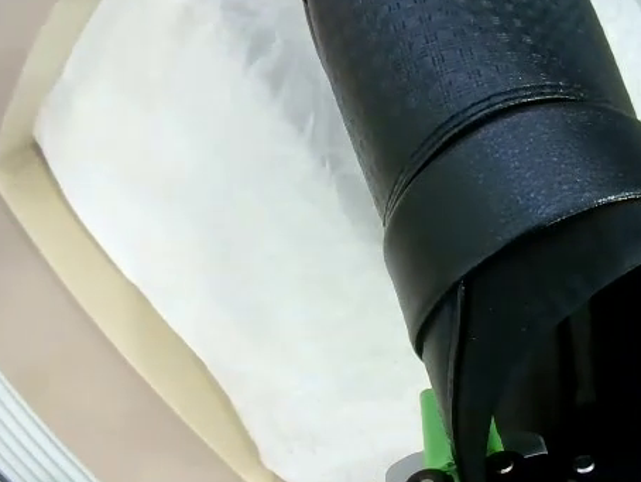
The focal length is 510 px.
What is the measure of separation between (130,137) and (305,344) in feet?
0.516

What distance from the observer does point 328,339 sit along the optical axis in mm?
277

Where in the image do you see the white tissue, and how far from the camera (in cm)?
(225,218), 27.1 cm

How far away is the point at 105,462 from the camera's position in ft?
1.445

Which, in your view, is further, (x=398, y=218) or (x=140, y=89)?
(x=140, y=89)

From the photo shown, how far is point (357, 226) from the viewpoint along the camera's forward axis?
0.728ft

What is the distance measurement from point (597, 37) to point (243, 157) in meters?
0.170

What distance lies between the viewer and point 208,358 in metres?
0.366

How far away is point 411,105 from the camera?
0.327 feet

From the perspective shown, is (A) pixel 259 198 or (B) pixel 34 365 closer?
(A) pixel 259 198

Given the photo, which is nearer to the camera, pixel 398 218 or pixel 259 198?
pixel 398 218

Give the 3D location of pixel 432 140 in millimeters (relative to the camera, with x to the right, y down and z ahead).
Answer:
(21, -19, 96)

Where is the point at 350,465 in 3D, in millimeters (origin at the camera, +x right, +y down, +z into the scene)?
(18, 148, 317)

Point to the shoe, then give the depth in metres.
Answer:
(507, 147), 0.085 metres

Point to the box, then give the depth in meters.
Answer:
[55,225], 0.322 meters

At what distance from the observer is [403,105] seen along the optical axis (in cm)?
10.1

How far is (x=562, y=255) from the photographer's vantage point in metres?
0.078

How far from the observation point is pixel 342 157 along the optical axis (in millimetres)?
212

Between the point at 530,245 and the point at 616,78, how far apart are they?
0.174ft

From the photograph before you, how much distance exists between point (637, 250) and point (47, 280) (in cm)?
41.2
